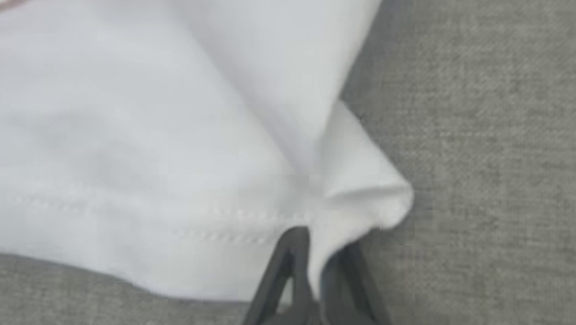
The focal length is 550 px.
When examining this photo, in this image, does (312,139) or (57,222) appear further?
(57,222)

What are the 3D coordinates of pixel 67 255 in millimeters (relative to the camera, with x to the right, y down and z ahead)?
(-43, 18, 110)

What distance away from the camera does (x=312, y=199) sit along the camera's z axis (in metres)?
0.092

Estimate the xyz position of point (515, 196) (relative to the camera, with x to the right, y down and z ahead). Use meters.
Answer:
(0.037, 0.006, 0.088)

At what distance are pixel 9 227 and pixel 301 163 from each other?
0.219 feet

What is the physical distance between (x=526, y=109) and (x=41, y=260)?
10.3 cm

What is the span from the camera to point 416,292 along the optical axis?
0.091 metres

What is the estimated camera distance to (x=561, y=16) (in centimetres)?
9.3

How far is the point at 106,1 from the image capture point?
0.118m

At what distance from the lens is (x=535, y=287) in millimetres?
84

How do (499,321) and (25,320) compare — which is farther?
(25,320)

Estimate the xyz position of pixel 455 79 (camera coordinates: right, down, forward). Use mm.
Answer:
(30, -15, 97)

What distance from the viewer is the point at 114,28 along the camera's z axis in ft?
0.381

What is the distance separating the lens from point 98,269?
107mm

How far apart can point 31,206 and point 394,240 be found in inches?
2.85

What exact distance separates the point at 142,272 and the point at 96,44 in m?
0.049

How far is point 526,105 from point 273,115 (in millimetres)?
43

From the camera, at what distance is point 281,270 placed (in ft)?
0.276

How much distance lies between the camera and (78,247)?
10.9 centimetres

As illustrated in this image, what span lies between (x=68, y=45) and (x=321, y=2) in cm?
6.1
